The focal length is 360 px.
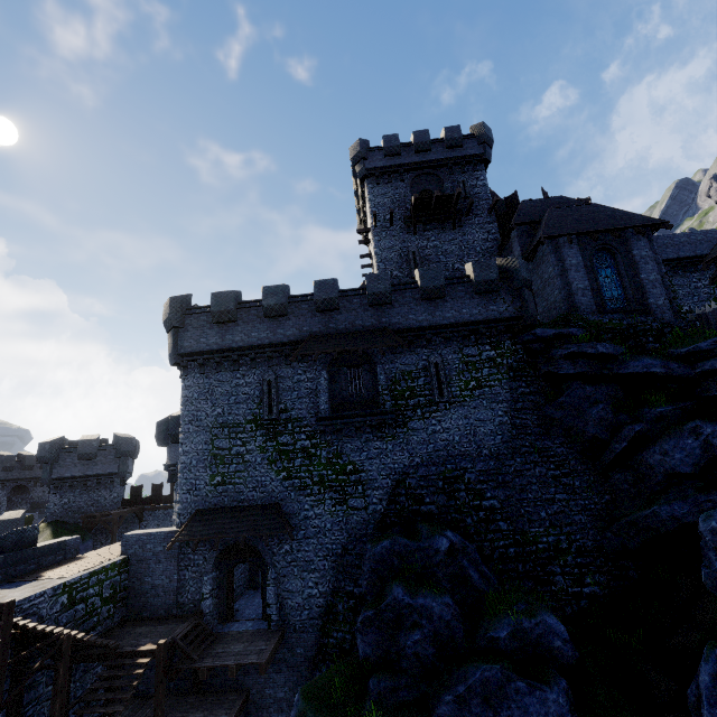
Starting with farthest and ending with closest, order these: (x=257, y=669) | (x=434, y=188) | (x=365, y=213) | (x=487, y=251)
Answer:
1. (x=365, y=213)
2. (x=434, y=188)
3. (x=487, y=251)
4. (x=257, y=669)

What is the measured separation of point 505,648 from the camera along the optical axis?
12.7 meters

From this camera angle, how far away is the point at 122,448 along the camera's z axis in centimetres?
3284

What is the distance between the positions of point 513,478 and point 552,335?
24.7 ft

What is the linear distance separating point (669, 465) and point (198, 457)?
2193 cm

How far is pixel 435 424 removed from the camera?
19.0m

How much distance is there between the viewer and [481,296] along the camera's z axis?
66.2 ft

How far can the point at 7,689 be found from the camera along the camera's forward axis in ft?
39.4

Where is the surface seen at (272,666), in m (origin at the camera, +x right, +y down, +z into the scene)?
(-3.97, 14.23, 16.59)

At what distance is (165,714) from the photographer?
15234 mm

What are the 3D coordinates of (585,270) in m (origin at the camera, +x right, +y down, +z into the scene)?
(12.82, -4.97, 20.27)

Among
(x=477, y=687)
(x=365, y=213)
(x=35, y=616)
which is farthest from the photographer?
(x=365, y=213)

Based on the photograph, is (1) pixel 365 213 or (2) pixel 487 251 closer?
(2) pixel 487 251

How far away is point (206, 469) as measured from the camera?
19.2 m

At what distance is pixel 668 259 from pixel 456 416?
97.0 feet

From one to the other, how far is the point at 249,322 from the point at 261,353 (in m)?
1.99

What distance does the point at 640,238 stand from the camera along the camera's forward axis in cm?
2050

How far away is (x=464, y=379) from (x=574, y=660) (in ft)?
39.0

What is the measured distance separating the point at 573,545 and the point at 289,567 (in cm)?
1334

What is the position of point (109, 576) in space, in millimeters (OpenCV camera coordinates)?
(-11679, 10209, 16797)

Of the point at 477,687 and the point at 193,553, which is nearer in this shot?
the point at 477,687

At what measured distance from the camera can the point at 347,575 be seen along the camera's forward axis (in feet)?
56.0
